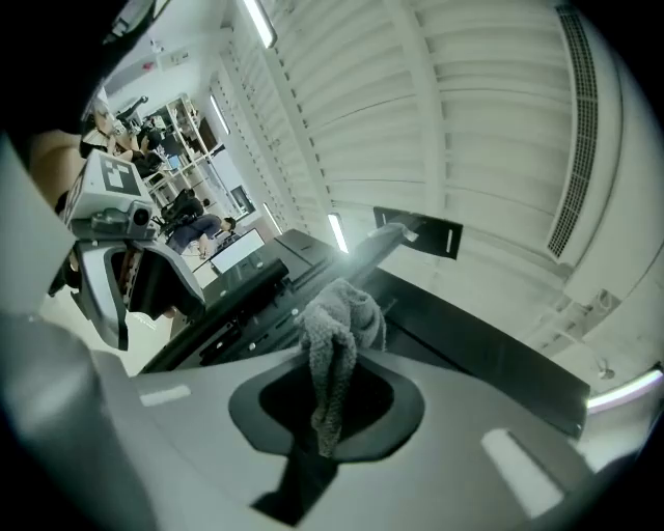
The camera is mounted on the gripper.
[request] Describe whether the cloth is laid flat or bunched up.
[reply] Bunched up and draping down.
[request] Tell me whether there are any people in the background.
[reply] Yes, there are people in the background on the left.
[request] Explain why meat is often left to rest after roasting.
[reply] Resting lets the juices settle back through the meat so that fewer run out when it is cut.
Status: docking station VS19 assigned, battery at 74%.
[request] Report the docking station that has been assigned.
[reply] The assigned docking station is VS19.
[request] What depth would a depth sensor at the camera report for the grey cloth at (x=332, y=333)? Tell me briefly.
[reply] Roughly 7.9 centimetres.
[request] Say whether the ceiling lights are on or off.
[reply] They are on.
